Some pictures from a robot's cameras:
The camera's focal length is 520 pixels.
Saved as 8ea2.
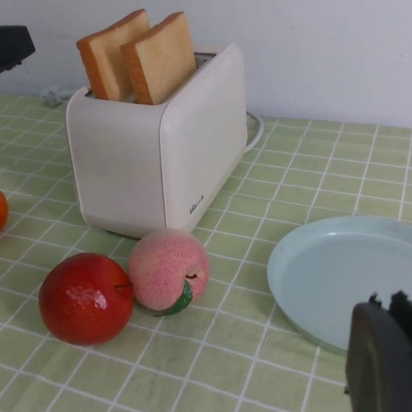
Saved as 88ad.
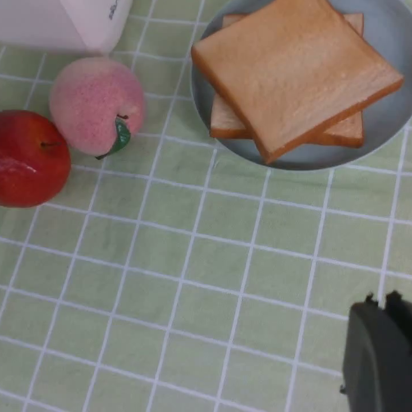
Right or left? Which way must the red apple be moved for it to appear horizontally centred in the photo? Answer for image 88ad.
Right
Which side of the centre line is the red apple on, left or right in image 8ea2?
Left
